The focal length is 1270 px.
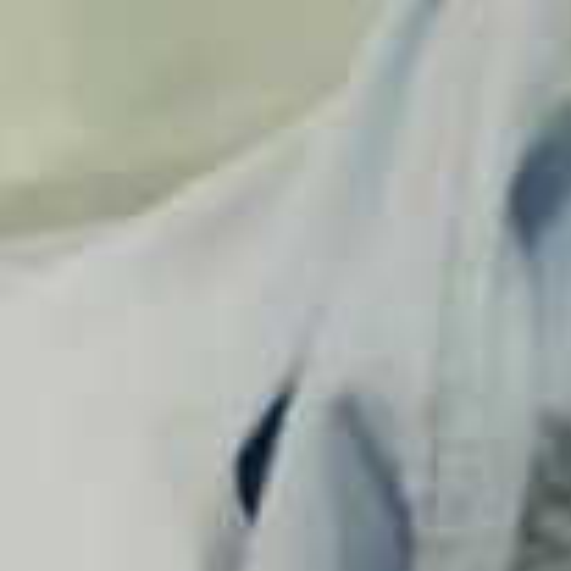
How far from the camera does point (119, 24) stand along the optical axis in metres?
0.27

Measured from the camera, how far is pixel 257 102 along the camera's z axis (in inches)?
9.73

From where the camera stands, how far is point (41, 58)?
0.28 metres

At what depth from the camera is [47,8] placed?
279 millimetres

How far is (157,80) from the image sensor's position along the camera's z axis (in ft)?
0.86

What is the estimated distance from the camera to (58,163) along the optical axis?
277 mm

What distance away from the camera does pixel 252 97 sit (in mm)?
248

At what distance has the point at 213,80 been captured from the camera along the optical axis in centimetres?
25.3
